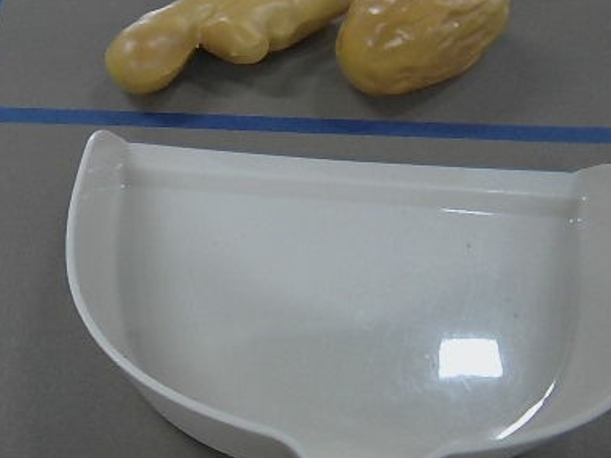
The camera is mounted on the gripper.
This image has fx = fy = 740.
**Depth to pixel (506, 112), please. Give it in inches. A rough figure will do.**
About 15 in from the camera.

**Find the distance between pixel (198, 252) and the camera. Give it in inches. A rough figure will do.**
That's 13 in.

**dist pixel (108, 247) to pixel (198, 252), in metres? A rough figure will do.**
Close to 0.04 m.

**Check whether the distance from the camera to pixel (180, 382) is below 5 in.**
no

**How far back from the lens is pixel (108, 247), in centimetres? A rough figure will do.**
It's roughly 32 cm from the lens.

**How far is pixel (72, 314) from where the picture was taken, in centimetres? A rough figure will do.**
It's roughly 31 cm from the lens.

